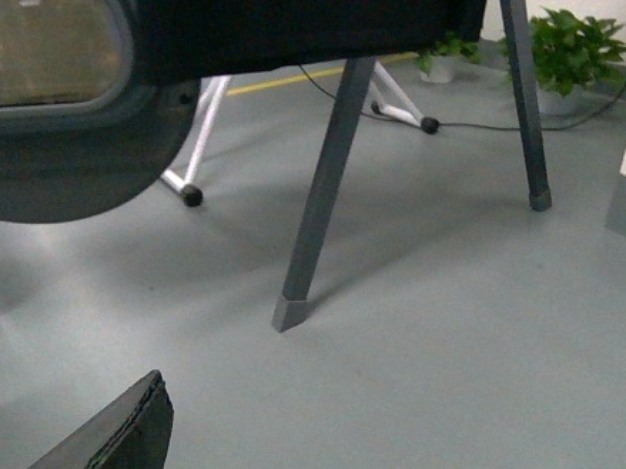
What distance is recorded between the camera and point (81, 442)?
8.1 centimetres

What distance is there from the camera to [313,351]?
89.5 cm

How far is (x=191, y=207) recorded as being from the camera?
1.344 m

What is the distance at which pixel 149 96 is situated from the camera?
1.983 feet

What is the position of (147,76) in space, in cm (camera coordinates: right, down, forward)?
(-16.4, -15.8, 57.9)

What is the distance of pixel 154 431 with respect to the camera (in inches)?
3.65

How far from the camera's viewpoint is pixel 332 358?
2.885 feet

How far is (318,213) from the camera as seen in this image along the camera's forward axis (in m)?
0.806

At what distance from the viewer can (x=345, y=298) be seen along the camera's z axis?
3.369 feet

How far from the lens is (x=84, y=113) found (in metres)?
0.607
